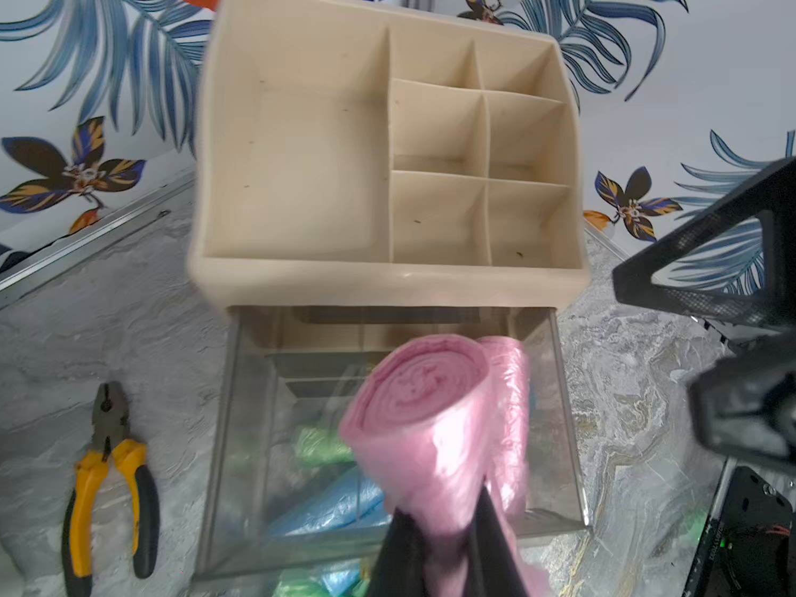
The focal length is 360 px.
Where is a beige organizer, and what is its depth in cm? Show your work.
Location: (390, 161)
Edge pixels: (199, 153), (579, 153)
Size in pixels = 579 - 199 = 380 px
Real size ~ 20.2 cm
Depth = focal length * real size / size in pixels = 360 * 20.2 / 380 = 19.1 cm
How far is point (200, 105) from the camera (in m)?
0.17
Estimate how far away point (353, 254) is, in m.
0.20
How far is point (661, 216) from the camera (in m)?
0.55
